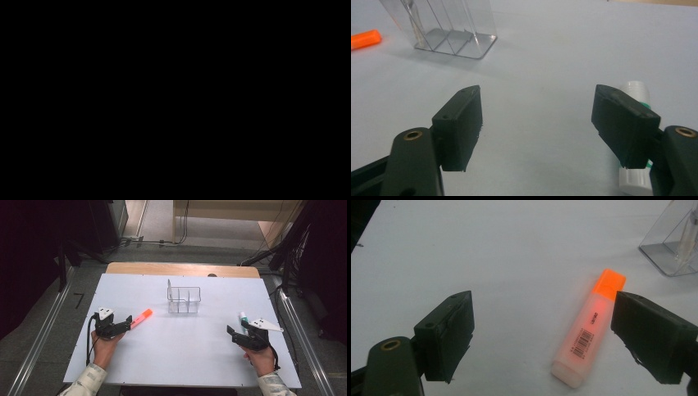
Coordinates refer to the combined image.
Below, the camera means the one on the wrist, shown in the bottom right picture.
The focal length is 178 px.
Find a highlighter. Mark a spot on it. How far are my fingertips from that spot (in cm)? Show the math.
Where the fingertips would meet: at (540, 308), depth ≈ 11.2 cm
Highlighter: at (590, 331), depth ≈ 13.7 cm
Ahead = object depth - fingertip depth = 13.7 - 11.2 = 2.5 cm
Right of the fingertips ≈ 4.1 cm
Down from the fingertips ≈ 2.0 cm
Total distance = sqrt(ahead^2 + right^2 + down^2) = sqrt(2.5^2 + 4.1^2 + 2.0^2) = 5.2 cm
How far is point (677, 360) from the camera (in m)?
0.066
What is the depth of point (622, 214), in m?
0.290
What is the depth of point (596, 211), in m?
0.288
